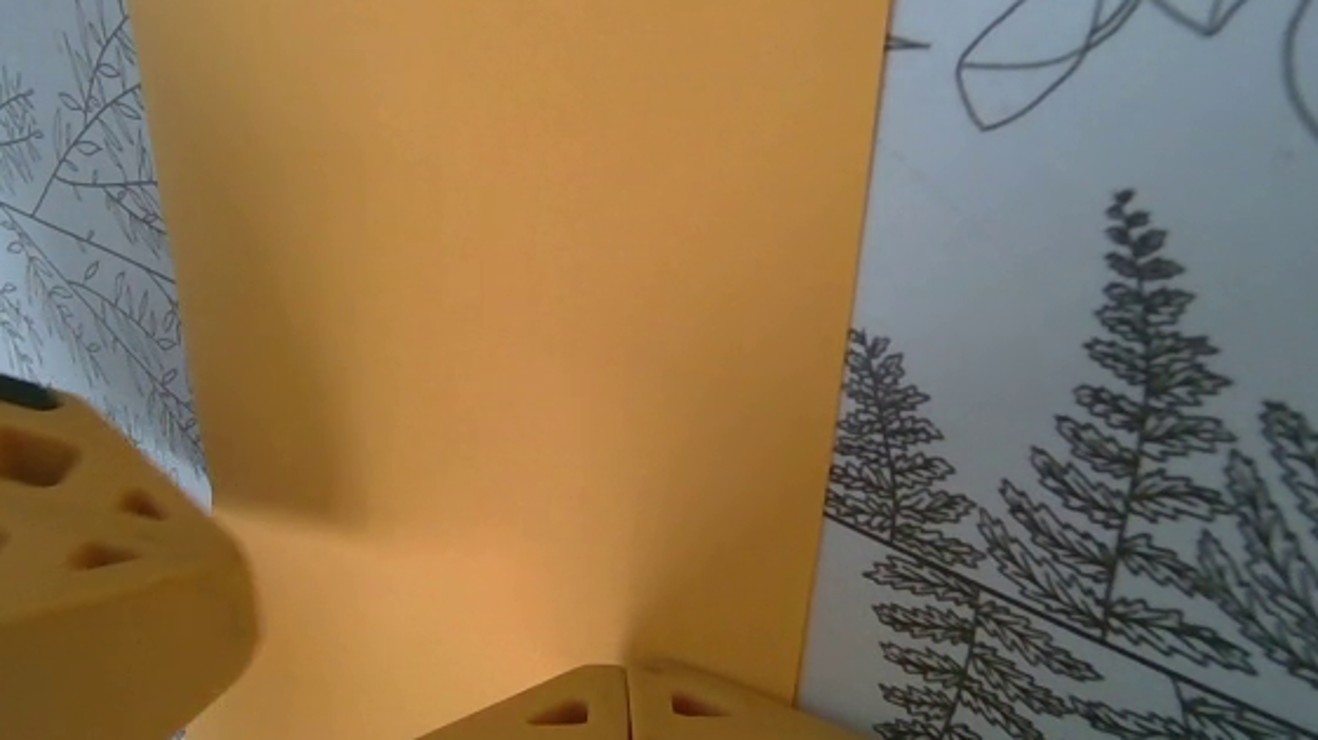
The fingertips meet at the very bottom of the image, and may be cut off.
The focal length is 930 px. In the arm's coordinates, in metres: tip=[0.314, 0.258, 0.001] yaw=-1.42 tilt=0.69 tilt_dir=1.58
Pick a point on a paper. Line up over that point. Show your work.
Paper: at (513, 163)
Spot straight below the gripper: (638, 708)
Offset right in the picture ≈ -0.014 m
Offset up in the picture ≈ 0.054 m
Picture right, in the arm's axes = (cos(yaw), sin(yaw)) = (cos(-1.42), sin(-1.42)) = (0.150, -0.989)
Picture up, in the arm's axes = (-sin(yaw), cos(yaw)) = (0.989, 0.150)
Move = offset right × picture right + offset up × picture up = -0.014 × (0.150, -0.989) + 0.054 × (0.989, 0.150) = (0.051, 0.022) m
Goal = tip + move = (0.314, 0.258) + (0.051, 0.022) = (0.365, 0.280) m
Distance to move = √(0.051² + 0.022²) = 0.056 m
Already lined up (within 0.02 m)? 0.056 ≥ 0.02, so no
